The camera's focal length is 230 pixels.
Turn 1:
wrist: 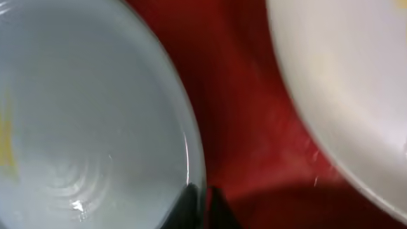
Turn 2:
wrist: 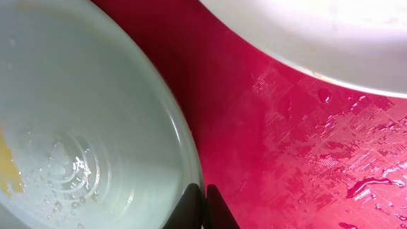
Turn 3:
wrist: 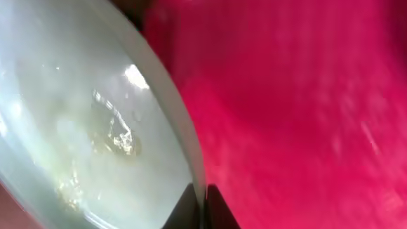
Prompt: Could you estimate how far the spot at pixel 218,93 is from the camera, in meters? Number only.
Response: 0.227

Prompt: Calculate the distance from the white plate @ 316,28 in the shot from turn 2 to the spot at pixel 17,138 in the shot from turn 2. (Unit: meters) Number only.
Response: 0.156

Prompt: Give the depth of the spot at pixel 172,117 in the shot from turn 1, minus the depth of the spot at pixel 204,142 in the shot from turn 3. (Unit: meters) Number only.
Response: -0.130

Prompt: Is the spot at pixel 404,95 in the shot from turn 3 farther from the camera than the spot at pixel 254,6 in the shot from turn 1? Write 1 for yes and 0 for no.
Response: 1

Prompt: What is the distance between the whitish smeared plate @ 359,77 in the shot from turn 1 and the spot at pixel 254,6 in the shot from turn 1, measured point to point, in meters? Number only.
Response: 0.049

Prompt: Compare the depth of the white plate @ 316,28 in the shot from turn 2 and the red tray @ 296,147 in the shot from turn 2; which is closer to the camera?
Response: white plate

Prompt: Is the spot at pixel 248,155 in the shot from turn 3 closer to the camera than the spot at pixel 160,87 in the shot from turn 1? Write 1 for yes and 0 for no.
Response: 0

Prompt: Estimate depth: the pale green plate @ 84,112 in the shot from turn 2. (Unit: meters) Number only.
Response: 0.111

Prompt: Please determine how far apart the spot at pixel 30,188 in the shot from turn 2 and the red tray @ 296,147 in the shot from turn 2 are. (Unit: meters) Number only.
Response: 0.151

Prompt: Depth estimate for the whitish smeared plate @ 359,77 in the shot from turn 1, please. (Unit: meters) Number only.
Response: 0.083

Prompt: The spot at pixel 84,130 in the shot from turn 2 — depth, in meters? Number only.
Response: 0.115

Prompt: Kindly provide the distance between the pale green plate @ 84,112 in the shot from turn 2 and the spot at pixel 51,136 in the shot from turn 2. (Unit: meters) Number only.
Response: 0.028

